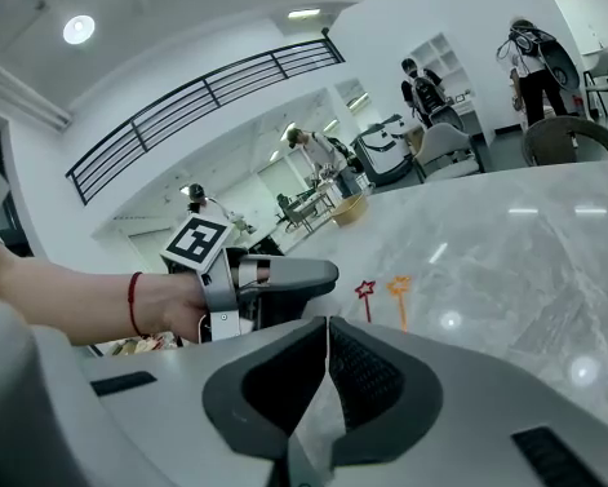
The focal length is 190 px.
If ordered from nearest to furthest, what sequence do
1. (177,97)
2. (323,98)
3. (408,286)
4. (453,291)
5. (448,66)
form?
(453,291) < (408,286) < (448,66) < (177,97) < (323,98)

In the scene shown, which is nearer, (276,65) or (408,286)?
(408,286)

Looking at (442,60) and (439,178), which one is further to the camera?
(442,60)

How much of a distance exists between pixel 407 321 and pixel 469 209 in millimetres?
289

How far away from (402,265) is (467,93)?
3.604 m

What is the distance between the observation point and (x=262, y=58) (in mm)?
2933

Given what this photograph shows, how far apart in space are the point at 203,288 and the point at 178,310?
0.126 ft

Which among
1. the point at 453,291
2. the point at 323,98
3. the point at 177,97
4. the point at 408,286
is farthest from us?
the point at 323,98

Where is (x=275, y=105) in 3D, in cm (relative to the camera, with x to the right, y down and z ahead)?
(-58.5, -251.4, 308.4)

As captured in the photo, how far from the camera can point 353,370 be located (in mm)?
82

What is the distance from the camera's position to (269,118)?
331.2 cm

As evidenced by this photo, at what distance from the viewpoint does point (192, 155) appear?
2935mm

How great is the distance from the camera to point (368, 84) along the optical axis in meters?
3.171

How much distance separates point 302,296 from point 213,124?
368.1 centimetres

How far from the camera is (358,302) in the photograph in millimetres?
350

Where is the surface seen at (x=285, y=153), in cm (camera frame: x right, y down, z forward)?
(-47.7, -218.6, 445.5)

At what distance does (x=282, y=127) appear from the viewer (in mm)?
3908

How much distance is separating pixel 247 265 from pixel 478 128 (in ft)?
12.372

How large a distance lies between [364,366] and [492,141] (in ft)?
12.323

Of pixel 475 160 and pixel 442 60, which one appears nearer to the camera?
pixel 475 160

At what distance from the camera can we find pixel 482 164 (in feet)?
3.131

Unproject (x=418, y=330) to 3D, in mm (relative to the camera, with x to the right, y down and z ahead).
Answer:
(151, 121, 228)

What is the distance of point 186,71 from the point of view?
8.443 feet
